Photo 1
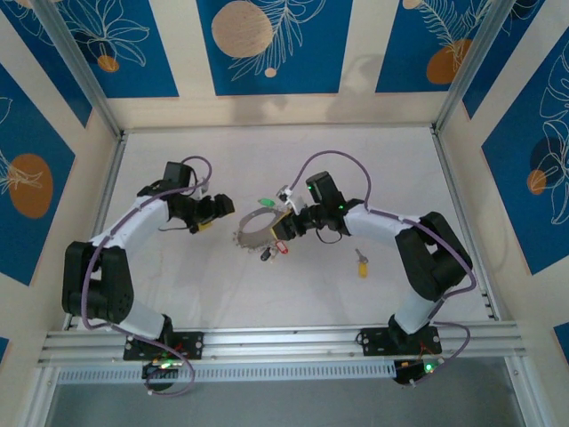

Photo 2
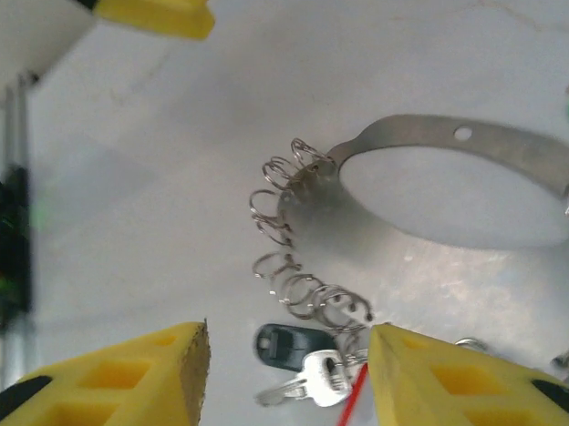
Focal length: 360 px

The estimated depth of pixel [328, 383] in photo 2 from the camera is 173 millimetres.
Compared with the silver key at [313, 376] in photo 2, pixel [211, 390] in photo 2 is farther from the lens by 29 millimetres.
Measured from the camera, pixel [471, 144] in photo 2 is 181 millimetres away.
